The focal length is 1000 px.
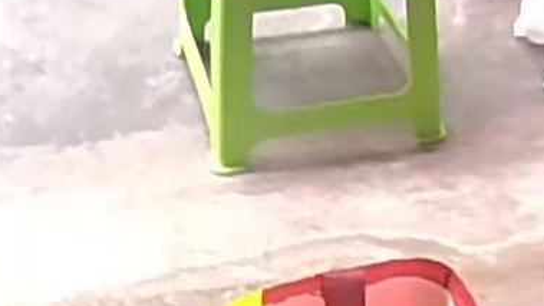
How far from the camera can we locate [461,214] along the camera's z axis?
3.676 feet

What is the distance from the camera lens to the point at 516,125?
4.132 feet

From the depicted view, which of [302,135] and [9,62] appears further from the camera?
[9,62]

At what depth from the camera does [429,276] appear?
63.1 cm

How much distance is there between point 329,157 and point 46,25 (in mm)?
546

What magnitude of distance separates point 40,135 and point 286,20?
371mm

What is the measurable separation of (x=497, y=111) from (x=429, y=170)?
0.537ft

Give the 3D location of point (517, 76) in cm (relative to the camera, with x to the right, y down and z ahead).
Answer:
(33.1, -10.3, 133.1)

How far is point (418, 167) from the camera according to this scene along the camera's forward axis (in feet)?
3.96

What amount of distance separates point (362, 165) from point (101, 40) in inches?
18.88

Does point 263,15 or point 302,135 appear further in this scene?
point 263,15

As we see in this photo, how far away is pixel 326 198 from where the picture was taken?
1.15 meters

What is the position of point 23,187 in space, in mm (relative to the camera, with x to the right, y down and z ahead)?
(-298, 41, 1216)

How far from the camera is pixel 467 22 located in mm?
1436

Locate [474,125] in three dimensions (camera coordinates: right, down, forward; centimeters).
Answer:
(26.0, -3.5, 126.8)

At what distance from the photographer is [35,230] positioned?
3.851 ft

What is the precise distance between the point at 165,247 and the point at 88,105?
0.979 feet

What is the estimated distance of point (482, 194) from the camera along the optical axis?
1.14 meters

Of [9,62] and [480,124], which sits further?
[9,62]

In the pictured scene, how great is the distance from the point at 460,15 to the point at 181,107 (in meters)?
0.43

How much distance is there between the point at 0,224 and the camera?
3.873ft
